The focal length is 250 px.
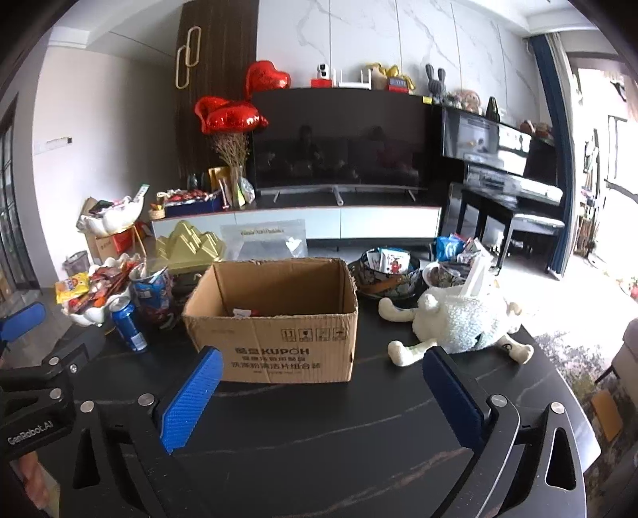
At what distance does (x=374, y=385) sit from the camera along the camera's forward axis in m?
0.36

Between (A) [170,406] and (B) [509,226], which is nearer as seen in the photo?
(A) [170,406]

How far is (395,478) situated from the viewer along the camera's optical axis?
0.23 metres

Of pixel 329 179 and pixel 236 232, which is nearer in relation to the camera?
pixel 236 232

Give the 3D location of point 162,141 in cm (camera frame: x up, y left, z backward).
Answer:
(190.3, 228.8, -257.4)

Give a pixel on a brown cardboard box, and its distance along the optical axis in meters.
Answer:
(278, 339), 0.307 meters

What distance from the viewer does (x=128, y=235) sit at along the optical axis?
198.7cm

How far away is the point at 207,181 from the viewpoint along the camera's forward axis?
5.087ft

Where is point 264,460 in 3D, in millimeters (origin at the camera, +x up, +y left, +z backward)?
(-248, 77, -253)

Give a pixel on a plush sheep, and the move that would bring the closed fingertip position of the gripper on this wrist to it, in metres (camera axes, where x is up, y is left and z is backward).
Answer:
(462, 318), offset (-0.040, -0.240, -0.242)

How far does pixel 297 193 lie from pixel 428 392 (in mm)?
1565

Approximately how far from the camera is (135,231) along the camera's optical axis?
533 millimetres

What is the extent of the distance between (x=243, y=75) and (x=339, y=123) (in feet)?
2.60

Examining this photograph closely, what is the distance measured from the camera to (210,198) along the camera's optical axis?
137.0 cm

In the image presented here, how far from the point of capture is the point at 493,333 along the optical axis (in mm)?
375

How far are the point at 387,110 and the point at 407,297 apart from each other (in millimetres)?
1425

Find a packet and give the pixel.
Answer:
[242, 312]

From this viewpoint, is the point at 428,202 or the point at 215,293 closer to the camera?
the point at 215,293

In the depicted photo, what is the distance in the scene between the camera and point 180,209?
136.2cm

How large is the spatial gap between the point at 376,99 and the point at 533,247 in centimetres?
188.9
